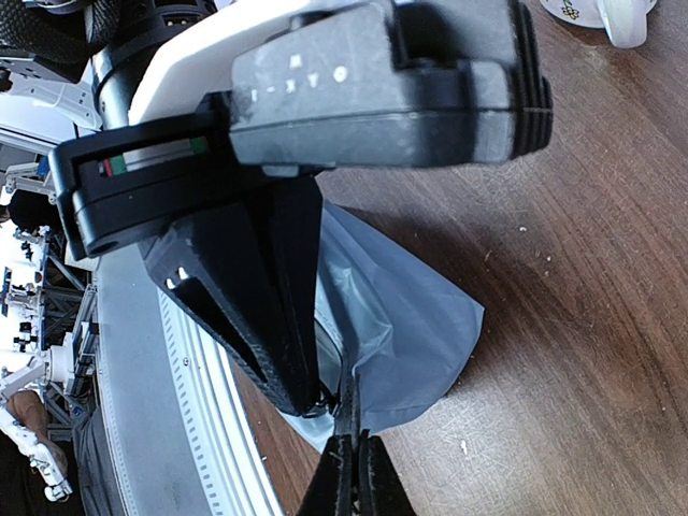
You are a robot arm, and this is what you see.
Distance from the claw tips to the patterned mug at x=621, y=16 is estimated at 0.193 meters.
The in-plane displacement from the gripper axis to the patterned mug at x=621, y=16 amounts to 0.114 meters to the right and 0.139 meters up.
